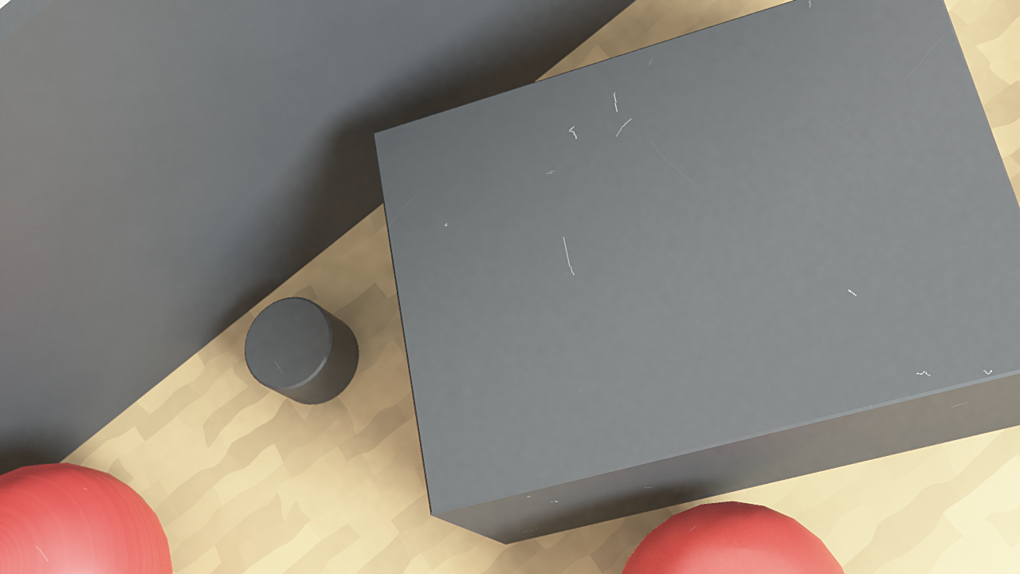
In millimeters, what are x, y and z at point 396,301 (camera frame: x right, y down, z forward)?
(-41, 5, 437)

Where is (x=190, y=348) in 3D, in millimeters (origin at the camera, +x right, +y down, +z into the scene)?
(-119, 23, 451)

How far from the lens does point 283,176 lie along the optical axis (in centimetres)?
40.5

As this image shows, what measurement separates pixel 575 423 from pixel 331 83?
0.137 metres

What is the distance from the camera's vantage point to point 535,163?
35.6 cm

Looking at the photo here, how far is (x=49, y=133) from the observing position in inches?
13.02

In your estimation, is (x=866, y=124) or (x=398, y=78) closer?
(x=866, y=124)

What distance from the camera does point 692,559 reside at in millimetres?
320

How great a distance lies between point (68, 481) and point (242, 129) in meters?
0.127

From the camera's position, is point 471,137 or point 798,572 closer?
point 798,572

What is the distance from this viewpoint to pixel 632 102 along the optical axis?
0.353m

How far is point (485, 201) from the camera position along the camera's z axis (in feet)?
1.173

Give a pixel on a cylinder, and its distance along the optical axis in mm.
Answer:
(301, 351), 415 mm

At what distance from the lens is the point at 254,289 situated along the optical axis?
1.463ft

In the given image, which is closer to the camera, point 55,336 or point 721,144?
point 721,144

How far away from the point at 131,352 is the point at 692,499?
0.665ft

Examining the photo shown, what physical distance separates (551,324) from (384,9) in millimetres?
112

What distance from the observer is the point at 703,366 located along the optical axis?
0.323m
